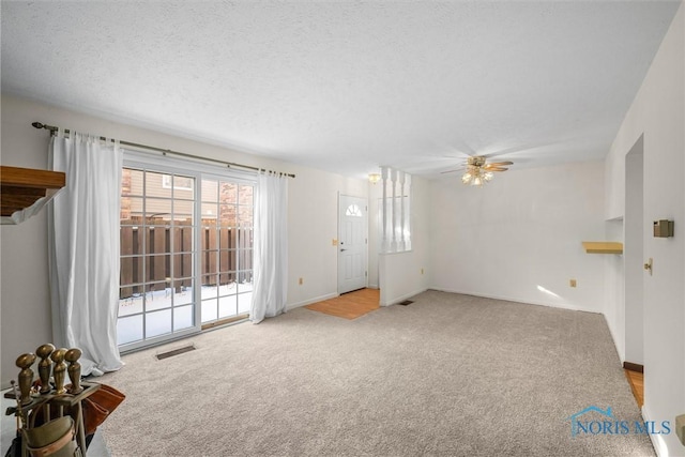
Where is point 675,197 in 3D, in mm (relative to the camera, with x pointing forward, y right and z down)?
(1532, 1709, -159)

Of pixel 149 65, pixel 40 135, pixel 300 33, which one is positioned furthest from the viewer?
pixel 40 135

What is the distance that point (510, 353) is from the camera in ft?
10.3

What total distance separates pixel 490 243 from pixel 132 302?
5.66 m

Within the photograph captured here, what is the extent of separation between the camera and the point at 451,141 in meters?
3.66

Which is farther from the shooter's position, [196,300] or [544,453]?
[196,300]

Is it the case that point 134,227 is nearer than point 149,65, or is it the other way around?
point 149,65

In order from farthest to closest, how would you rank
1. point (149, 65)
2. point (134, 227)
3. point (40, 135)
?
point (134, 227), point (40, 135), point (149, 65)

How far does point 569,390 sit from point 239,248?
13.0ft

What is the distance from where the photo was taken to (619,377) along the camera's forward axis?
8.68ft

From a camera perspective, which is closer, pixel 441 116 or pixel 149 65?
pixel 149 65

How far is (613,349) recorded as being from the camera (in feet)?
10.6

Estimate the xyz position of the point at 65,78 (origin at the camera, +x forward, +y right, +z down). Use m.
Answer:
(2.18, -2.02, -1.09)

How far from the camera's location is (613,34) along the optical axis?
1.70 metres

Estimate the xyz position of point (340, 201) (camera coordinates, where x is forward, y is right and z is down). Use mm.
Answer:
(5820, -31, -521)

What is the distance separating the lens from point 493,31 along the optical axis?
1.66 meters

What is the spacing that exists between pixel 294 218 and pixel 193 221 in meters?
1.59

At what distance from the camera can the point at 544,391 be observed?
7.98 feet

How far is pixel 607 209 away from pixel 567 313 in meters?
1.64

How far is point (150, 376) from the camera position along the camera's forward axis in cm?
268

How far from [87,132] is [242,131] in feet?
4.61

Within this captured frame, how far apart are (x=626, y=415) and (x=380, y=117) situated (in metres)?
3.02

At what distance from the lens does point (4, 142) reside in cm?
240
